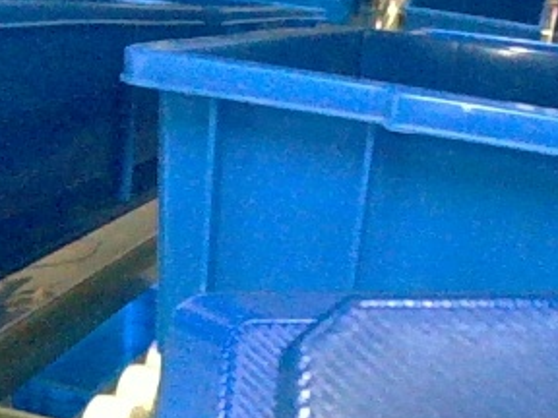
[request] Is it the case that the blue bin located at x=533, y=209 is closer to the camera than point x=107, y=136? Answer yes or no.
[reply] Yes.
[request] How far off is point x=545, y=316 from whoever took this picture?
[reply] The depth is 6.8cm.
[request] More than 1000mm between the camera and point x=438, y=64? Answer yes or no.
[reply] No.
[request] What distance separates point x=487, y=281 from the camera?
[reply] The camera is 31.1cm from point x=487, y=281.
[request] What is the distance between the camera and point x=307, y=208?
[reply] It's about 32.6cm away.
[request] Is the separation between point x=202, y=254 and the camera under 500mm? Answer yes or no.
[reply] Yes.
